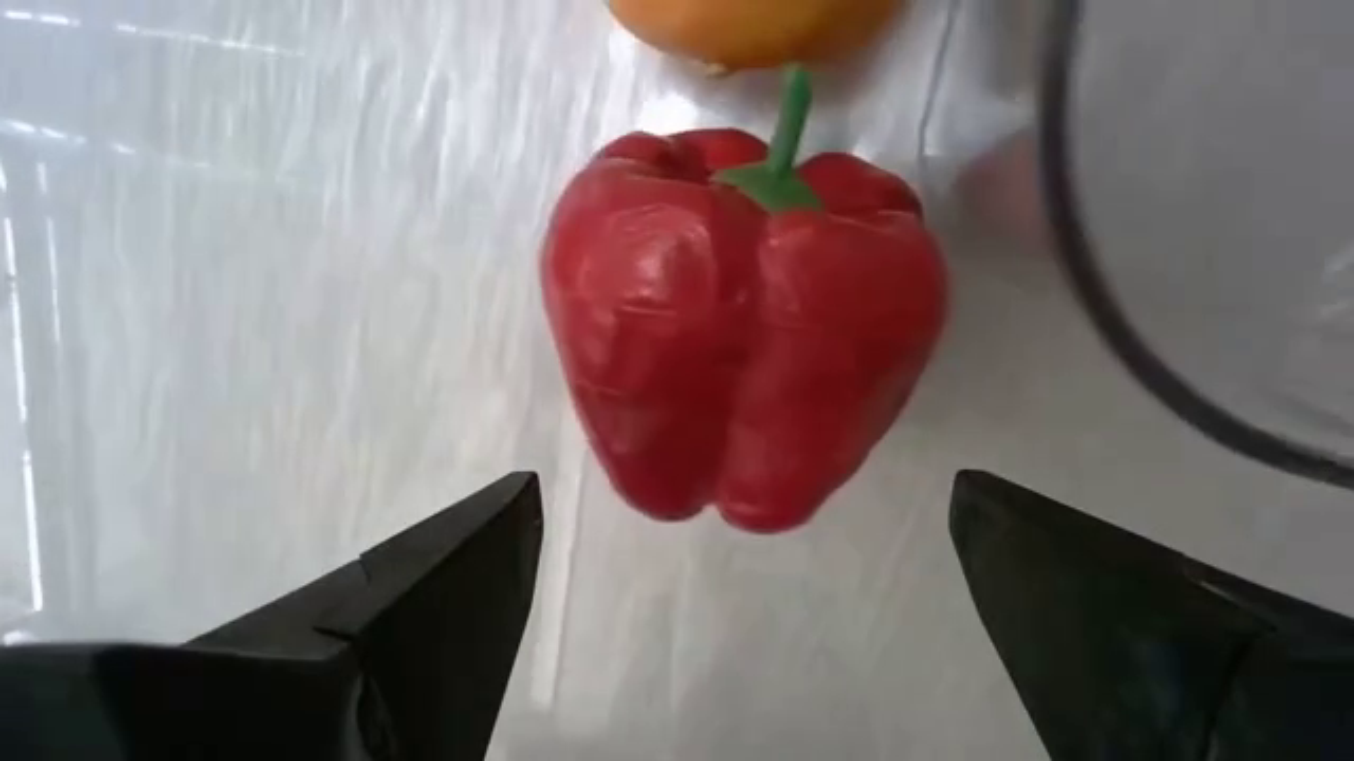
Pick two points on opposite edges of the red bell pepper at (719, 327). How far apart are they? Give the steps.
Physical size ≈ 5.8 cm
Edges: (570, 387), (934, 241)
Apparent size = √((934 - 570)² + (387 - 241)²) = 392 px
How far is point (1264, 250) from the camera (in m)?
0.147
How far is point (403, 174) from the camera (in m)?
0.169
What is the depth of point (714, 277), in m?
0.091
